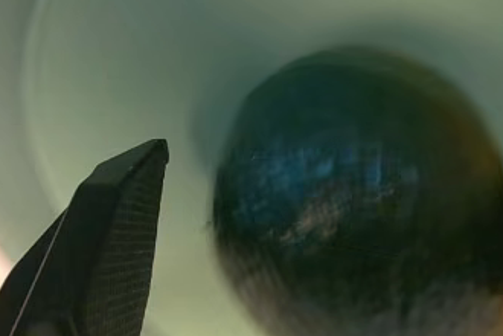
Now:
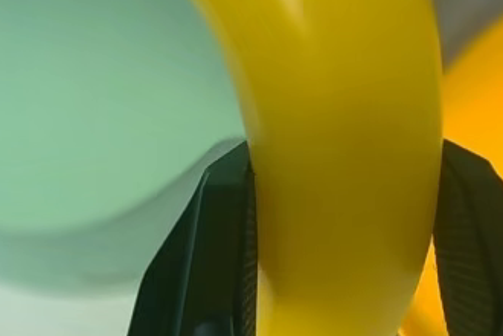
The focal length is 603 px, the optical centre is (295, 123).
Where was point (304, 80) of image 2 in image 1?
out of view
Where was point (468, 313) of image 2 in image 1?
on the gripper
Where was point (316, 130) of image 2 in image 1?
out of view
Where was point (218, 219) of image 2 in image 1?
on the gripper
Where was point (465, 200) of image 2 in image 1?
on the gripper
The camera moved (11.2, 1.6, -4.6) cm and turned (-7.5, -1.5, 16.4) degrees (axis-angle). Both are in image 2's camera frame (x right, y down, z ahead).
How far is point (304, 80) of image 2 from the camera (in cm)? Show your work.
Same point in image 1: out of view, so can't triangulate
Depth by eye: about 9.6 cm
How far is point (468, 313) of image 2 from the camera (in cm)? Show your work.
Same point in image 1: it moves with the camera, so can't triangulate
Depth by eye: about 9.7 cm
